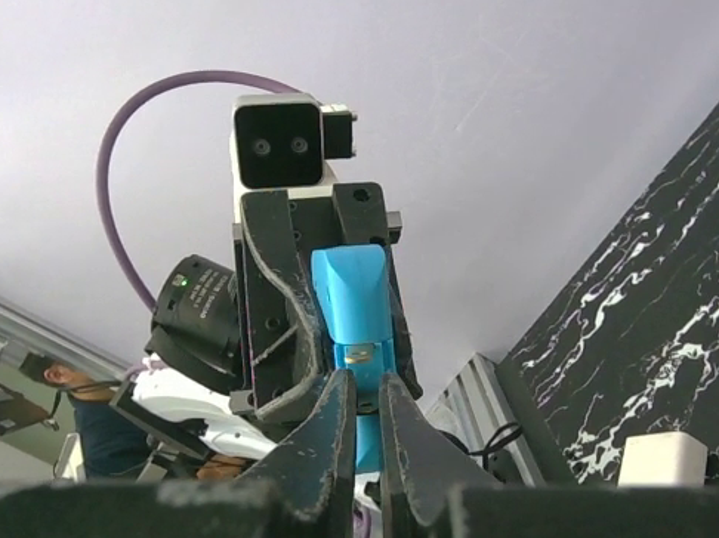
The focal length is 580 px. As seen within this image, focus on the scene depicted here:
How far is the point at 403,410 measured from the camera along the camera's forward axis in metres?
0.11

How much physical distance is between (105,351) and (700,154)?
31.07 inches

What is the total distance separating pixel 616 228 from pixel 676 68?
0.674 ft

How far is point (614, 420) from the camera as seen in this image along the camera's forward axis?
506 mm

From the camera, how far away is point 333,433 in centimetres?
10.0

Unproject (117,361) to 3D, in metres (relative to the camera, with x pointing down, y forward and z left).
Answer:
(0.132, 0.822, 0.343)

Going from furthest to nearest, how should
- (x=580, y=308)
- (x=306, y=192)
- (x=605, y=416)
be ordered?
(x=580, y=308)
(x=605, y=416)
(x=306, y=192)

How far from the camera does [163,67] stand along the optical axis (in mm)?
690

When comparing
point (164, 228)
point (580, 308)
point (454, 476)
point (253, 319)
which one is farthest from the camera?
point (164, 228)

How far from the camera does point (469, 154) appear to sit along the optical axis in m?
0.73

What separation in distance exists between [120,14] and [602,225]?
617 millimetres

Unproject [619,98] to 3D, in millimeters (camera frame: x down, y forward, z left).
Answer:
(-207, 705, -315)

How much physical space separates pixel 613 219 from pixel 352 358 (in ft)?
2.10

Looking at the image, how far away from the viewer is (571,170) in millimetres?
734

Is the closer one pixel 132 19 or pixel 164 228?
pixel 132 19

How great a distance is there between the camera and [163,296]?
0.32 m

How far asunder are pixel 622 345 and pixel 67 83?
0.68m

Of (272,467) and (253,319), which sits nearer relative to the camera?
(272,467)

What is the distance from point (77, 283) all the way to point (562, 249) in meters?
0.65

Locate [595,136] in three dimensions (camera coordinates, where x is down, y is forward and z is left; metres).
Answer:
(-0.164, 0.720, -0.293)

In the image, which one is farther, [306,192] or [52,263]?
[52,263]

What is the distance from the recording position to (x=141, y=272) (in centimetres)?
77.4

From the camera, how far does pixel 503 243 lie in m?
0.77
